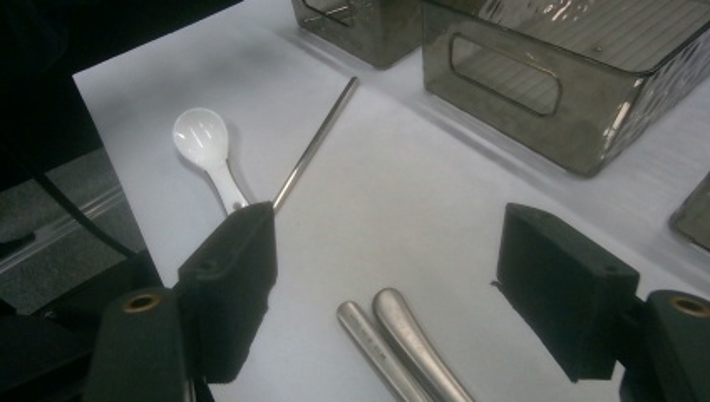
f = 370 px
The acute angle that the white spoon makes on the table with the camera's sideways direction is 60 deg.
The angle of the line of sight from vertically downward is 38 deg.
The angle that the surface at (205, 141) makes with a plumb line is 76 deg.
